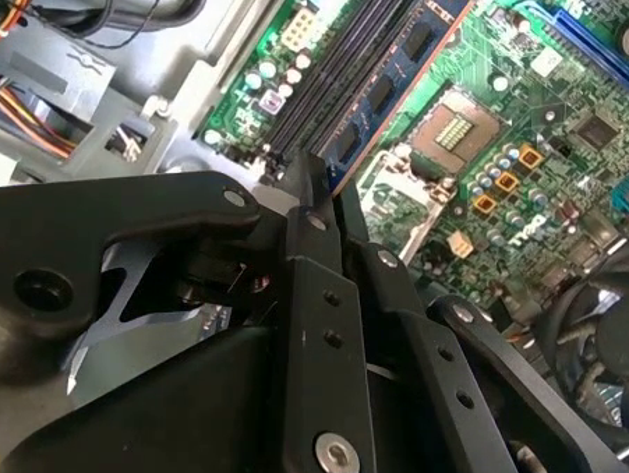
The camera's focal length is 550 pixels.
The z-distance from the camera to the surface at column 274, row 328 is 3.6in.
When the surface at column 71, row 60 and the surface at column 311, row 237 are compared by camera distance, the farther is the surface at column 71, row 60.
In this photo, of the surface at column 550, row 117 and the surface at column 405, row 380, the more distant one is the surface at column 550, row 117.
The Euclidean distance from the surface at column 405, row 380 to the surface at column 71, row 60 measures 8.7in.
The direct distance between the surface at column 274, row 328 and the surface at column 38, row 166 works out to 6.4in.
